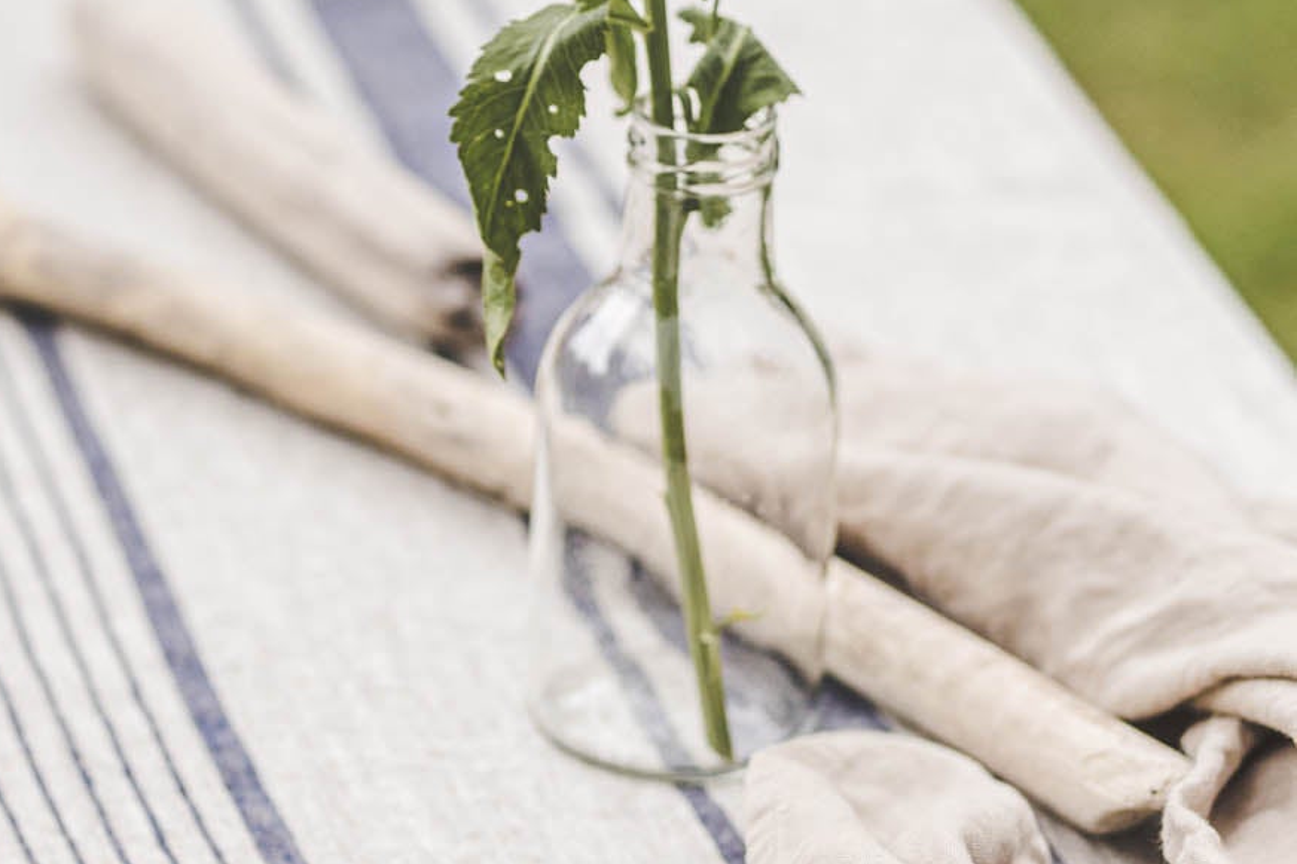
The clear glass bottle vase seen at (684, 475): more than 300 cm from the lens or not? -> No.
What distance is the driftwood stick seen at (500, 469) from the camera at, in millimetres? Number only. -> 1230
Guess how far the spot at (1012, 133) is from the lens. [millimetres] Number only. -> 1408
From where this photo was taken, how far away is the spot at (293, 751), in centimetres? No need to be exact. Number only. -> 115
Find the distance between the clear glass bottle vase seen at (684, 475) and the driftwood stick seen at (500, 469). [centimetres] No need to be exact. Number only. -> 11
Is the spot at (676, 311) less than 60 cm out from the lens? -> No.
